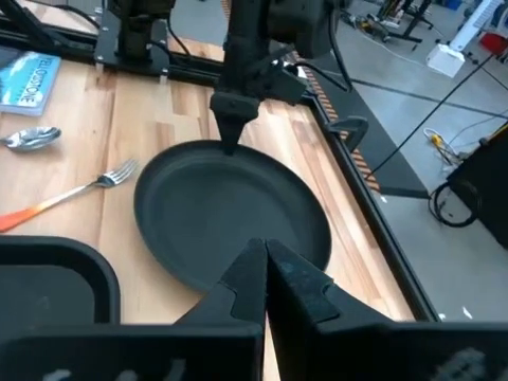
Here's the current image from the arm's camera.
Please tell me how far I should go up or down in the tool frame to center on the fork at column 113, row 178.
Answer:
down 7.9 cm
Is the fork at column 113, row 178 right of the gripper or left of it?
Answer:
left
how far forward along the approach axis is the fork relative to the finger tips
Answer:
31.9 cm
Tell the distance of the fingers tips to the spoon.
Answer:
42.6 cm
